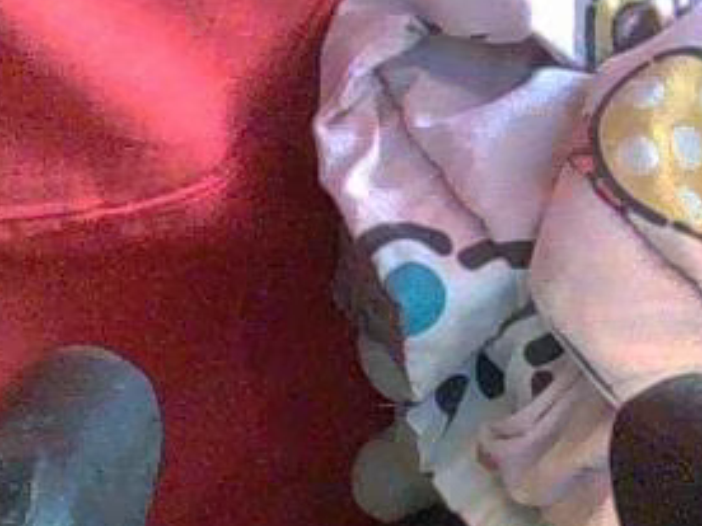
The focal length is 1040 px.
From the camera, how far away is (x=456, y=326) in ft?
1.22

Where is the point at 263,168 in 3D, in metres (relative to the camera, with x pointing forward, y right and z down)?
(0.415, -0.036, -0.037)

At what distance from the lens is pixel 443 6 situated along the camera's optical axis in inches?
15.86

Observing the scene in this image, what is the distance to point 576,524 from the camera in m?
0.35

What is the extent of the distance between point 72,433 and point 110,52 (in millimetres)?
236

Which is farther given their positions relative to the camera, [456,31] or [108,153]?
[456,31]

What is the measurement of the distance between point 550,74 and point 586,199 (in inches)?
2.44

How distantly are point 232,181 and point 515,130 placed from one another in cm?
10.8

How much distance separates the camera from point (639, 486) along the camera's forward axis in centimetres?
9.9

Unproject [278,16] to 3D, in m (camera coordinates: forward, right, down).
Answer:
(0.373, -0.027, -0.087)

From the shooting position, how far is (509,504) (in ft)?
1.30

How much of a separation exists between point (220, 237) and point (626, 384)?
6.62 inches

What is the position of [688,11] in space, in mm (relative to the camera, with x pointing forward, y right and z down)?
(416, 131, -98)

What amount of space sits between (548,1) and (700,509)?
1.101ft

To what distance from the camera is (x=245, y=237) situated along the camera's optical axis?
429 mm

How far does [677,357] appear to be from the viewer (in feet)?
1.10

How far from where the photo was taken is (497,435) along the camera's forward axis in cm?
39.1

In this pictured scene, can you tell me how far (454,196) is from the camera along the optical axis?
15.38 inches

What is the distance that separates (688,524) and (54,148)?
257mm
